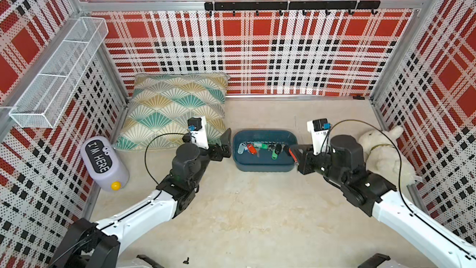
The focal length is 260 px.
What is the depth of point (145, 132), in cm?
93.9
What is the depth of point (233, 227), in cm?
86.1
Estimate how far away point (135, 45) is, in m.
1.069
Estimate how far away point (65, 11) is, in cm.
87.6
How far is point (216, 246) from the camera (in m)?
0.827
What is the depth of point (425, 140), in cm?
95.3
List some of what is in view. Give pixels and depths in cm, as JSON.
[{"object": "black hook rail", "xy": [351, 5], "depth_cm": 90.1}, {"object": "lavender I'm here jug", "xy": [107, 170], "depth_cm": 87.6}, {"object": "white wire mesh shelf", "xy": [42, 101], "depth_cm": 70.3}]
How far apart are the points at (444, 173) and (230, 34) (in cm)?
89.3
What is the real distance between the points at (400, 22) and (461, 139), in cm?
47.3
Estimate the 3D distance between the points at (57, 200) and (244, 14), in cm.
87.8
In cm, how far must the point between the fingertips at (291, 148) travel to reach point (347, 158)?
22.3
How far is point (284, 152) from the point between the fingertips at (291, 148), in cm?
26.0
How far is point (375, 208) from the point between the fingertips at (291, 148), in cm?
29.5
